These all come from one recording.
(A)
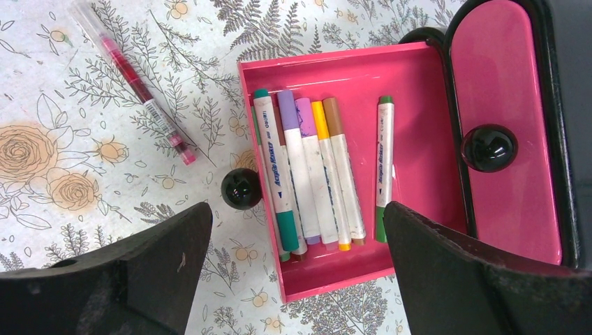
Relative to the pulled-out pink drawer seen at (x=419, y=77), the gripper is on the left.
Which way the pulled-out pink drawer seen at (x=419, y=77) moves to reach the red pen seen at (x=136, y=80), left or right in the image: left.
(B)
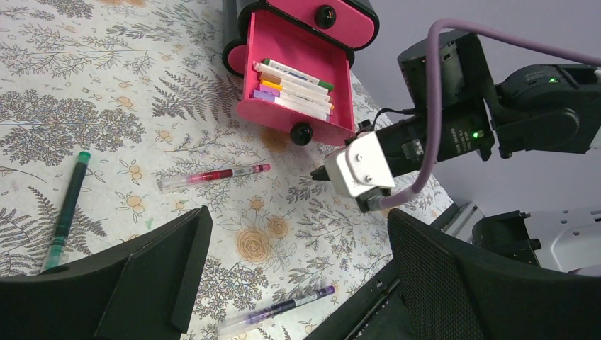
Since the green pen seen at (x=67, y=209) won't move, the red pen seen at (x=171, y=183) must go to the left in the image to meet it.
